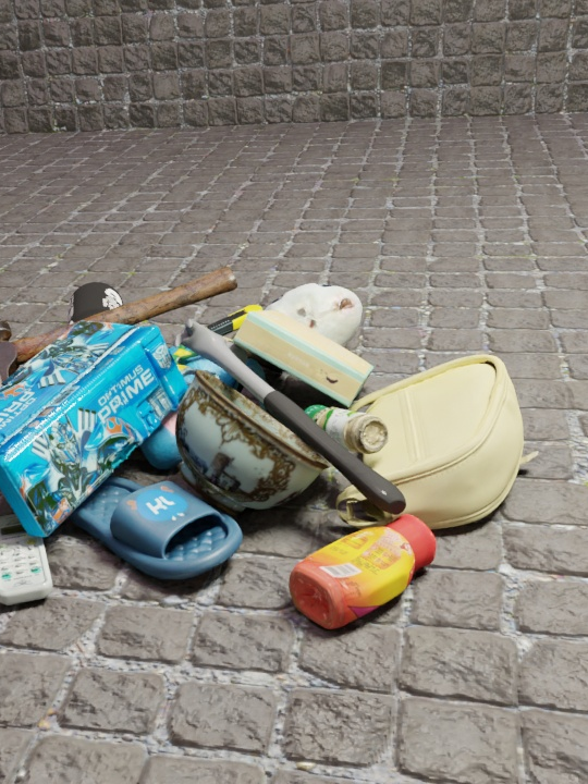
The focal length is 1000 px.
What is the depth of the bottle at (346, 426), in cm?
98.3
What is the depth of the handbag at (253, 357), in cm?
120.5
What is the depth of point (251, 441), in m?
0.923
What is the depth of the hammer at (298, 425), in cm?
95.5
